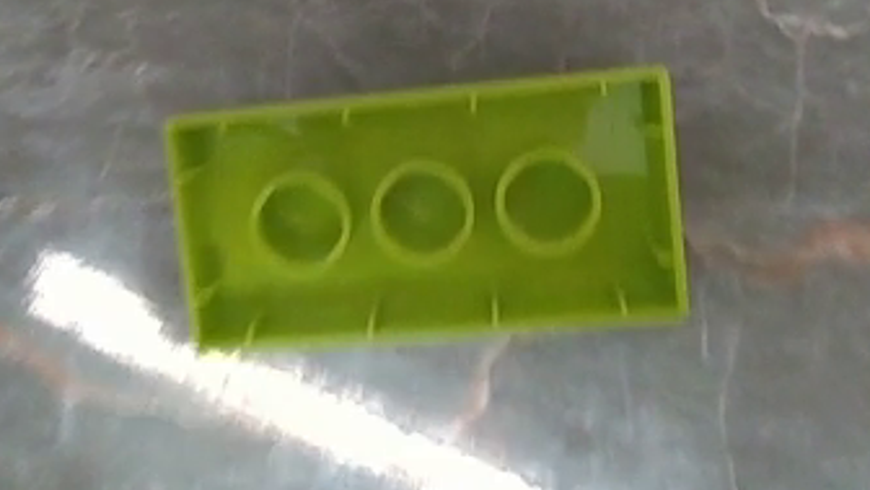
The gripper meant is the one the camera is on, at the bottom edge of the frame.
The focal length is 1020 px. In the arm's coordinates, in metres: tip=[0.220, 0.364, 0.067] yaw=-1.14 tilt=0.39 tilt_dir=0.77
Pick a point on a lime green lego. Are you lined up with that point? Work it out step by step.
Lime green lego: at (425, 208)
Spot straight below the gripper: (418, 344)
Gap right in the picture ~ 0.001 m
Gap up in the picture ~ 0.017 m
Picture right, in the arm's axes = (cos(yaw), sin(yaw)) = (cos(-1.14), sin(-1.14)) = (0.418, -0.909)
Picture up, in the arm's axes = (-sin(yaw), cos(yaw)) = (0.909, 0.418)
Move = gap right * picture right + gap up * picture up = 0.001 * (0.418, -0.909) + 0.017 * (0.909, 0.418) = (0.016, 0.006) m
Target = tip + move = (0.220, 0.364) + (0.016, 0.006) = (0.236, 0.370) m
Length of the move = sqrt(0.016**2 + 0.006**2) = 0.017 m
Lined up (within 0.02 m)? 0.017 < 0.02, so yes
